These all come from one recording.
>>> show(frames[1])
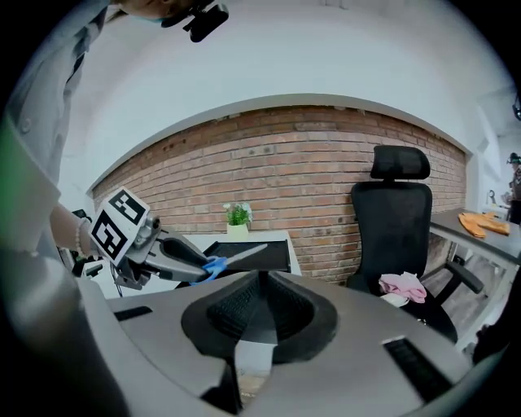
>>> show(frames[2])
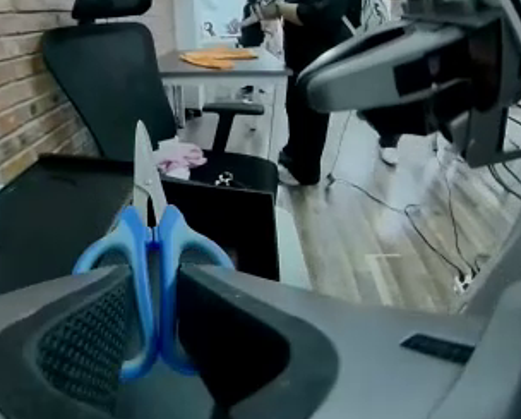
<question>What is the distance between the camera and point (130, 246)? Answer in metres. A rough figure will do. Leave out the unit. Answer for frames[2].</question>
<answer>0.11</answer>
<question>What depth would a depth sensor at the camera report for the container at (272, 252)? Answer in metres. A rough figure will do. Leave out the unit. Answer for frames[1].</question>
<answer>0.33</answer>
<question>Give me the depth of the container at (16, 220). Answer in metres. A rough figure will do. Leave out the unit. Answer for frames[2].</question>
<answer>0.16</answer>
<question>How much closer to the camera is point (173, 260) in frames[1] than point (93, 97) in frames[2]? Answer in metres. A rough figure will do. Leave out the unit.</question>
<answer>0.44</answer>
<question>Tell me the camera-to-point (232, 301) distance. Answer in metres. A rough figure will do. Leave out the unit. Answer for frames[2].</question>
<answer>0.09</answer>
